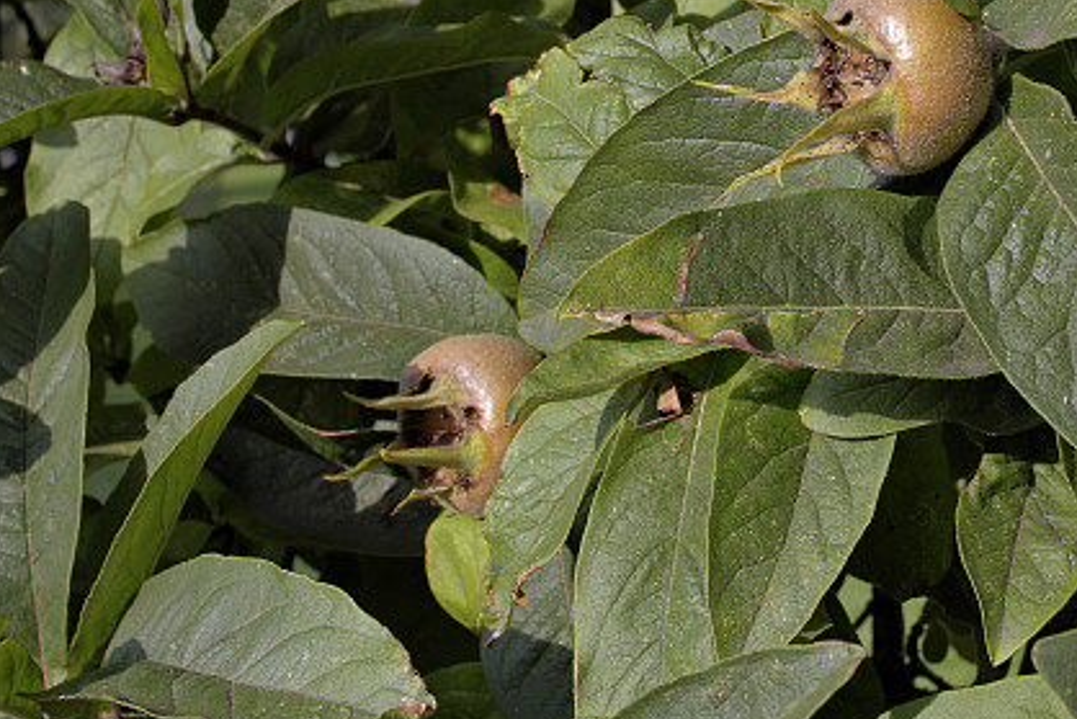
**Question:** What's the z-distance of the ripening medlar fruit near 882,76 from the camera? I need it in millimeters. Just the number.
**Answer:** 391

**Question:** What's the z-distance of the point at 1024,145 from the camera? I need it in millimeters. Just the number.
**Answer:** 394

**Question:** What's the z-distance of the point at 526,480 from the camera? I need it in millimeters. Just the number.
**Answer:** 466

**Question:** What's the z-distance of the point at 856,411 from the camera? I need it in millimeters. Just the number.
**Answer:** 421

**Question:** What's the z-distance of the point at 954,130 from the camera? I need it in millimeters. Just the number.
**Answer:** 396

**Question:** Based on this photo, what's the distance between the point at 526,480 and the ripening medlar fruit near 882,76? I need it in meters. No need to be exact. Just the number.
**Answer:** 0.14

